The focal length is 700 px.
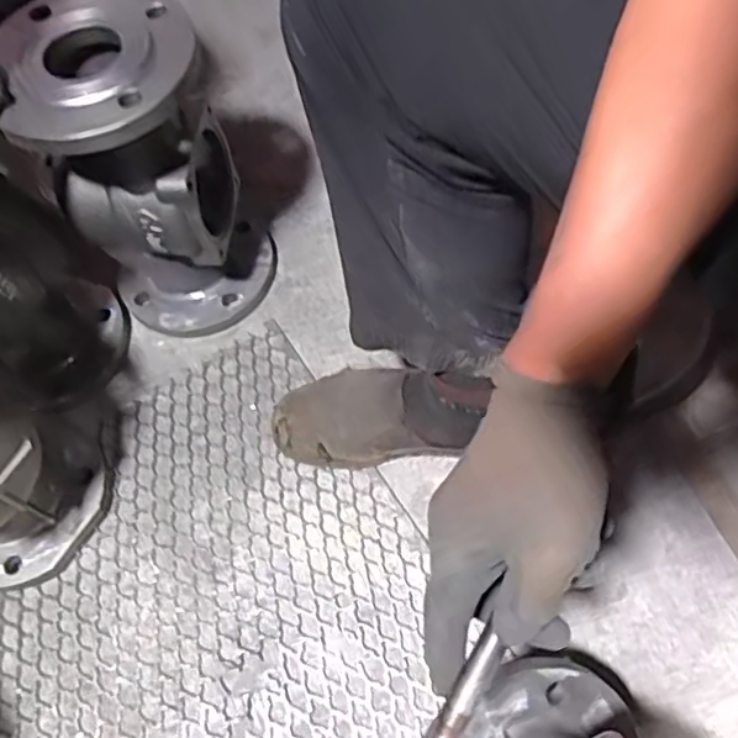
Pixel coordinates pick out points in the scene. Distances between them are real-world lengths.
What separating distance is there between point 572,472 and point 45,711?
1.818ft

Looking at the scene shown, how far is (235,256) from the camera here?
824 mm

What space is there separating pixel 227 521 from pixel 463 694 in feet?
1.26

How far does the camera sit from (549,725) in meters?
0.50

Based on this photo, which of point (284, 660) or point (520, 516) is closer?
point (520, 516)

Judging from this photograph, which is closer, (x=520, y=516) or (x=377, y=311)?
(x=520, y=516)

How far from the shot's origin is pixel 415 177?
42.1 cm

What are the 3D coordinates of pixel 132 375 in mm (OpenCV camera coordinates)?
(-260, 8, 783)

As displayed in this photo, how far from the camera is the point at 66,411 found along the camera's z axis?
747mm

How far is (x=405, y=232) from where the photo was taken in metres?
0.46

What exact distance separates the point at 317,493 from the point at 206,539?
0.385 feet

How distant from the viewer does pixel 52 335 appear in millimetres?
758

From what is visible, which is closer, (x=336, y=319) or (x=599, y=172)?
(x=599, y=172)

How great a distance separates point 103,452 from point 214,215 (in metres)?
0.31

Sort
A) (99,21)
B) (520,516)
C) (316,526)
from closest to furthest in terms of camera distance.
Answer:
1. (520,516)
2. (99,21)
3. (316,526)

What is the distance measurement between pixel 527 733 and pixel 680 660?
7.65 inches

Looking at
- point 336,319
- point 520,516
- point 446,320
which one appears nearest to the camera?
point 520,516

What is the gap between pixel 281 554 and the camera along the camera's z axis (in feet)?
2.21

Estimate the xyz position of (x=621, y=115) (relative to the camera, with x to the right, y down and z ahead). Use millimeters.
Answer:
(110, -110, 306)

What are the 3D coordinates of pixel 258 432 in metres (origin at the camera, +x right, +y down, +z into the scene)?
(-0.116, 0.068, 0.737)

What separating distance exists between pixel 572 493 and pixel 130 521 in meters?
0.52

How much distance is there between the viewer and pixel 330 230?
866 millimetres

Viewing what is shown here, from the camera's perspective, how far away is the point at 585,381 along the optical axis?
316 mm
